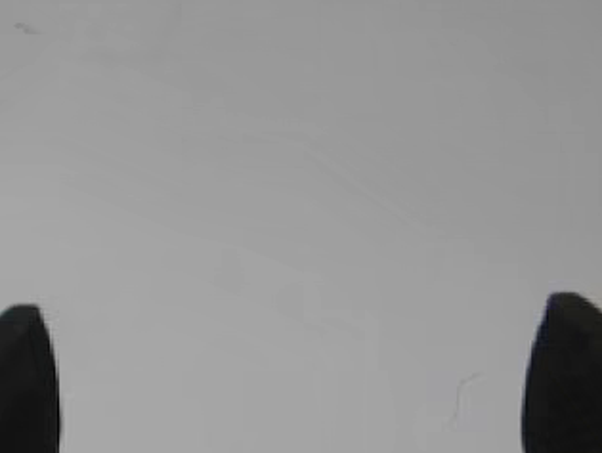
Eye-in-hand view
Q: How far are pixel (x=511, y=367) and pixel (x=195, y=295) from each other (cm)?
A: The distance is about 12.3 cm.
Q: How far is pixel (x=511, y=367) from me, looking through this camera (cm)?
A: Around 35.7 cm.
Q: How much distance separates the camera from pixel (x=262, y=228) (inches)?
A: The depth is 15.1 in.
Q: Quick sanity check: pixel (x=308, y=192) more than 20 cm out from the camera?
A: yes
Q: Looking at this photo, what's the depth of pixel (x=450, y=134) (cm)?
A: It's 42.0 cm away.
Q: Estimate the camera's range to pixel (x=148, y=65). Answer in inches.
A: The depth is 16.9 in.
